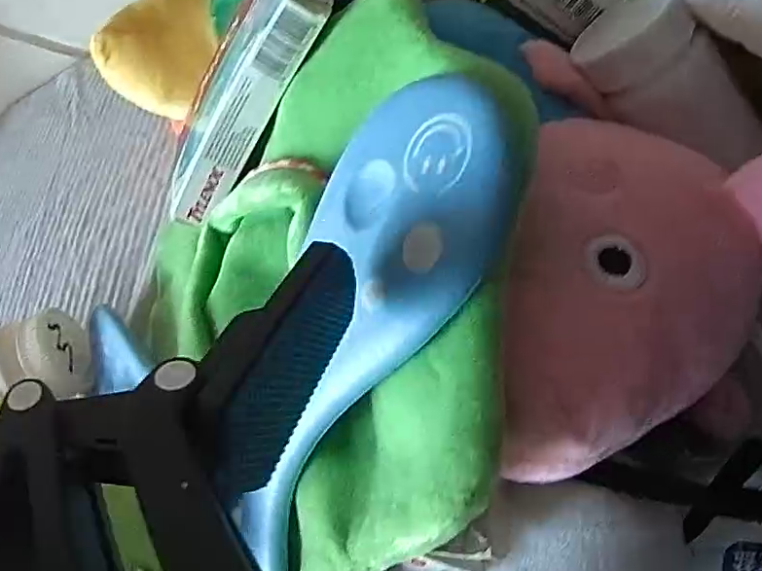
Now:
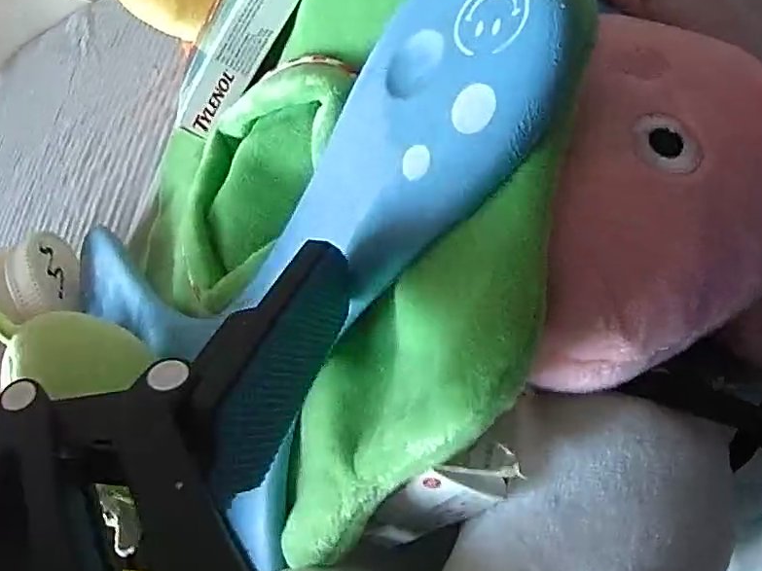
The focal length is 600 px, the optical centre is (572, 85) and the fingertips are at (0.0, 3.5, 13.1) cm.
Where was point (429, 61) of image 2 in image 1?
[382, 194]
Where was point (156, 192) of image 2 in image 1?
[153, 270]
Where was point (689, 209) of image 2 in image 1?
[637, 322]
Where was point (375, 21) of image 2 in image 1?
[343, 132]
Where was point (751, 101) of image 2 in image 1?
[700, 212]
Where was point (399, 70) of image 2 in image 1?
[355, 200]
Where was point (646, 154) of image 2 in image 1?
[596, 273]
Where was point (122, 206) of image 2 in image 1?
[121, 280]
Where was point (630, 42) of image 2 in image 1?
[583, 157]
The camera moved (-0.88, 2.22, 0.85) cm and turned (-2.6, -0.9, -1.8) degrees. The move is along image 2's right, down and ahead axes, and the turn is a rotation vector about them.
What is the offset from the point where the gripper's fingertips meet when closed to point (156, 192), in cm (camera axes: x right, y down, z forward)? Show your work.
Same point in image 1: (153, 270)
Lens distortion: too large to triangulate
Estimated depth ≈ 24.1 cm
Right of the camera ≈ -20.6 cm
Down from the camera ≈ 5.3 cm
Offset = (right, down, depth) − fingertips = (-20.6, 5.3, 24.1) − (0.0, 3.5, 13.1) = (-20.6, 1.8, 11.0) cm
If I closed now, would that point be between the fingertips? no
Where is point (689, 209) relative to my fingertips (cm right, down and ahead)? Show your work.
Same point in image 1: (637, 322)
Lens distortion: too large to triangulate
Estimated depth ≈ 11.5 cm
Right of the camera = (x − centre x) × depth / focal length = (689 − 572) × 11.5 / 600 = 2.2 cm
Down from the camera = (y − centre y) × depth / focal length = (209 − 85) × 11.5 / 600 = 2.4 cm
Offset = (right, down, depth) − fingertips = (2.2, 2.4, 11.5) − (0.0, 3.5, 13.1) = (2.2, -1.1, -1.6) cm
If I closed now, would that point be between the fingertips? maybe
